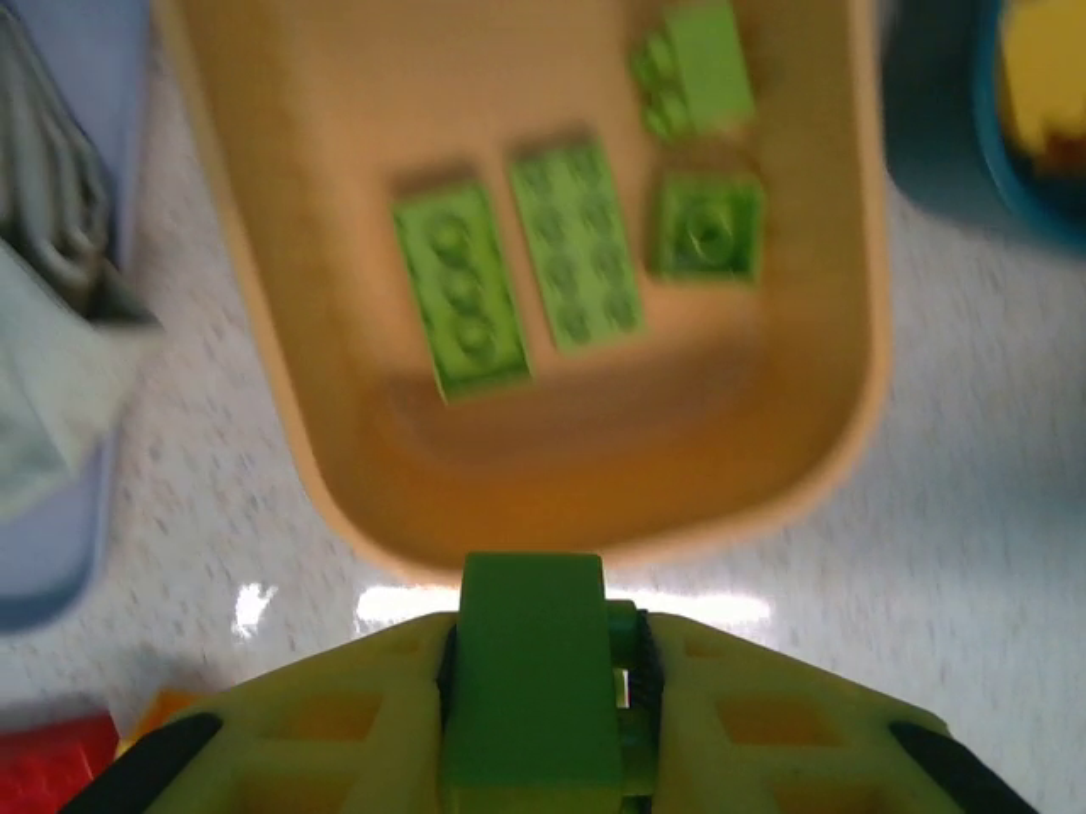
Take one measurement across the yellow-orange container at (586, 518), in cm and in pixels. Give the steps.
Physical span ~ 16.5 cm
Edges: (243, 289), (888, 289)
Span in pixels = 888 - 243 = 645 px
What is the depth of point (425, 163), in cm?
21.2
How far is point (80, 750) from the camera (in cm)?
23.1
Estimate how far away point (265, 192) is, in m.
0.175
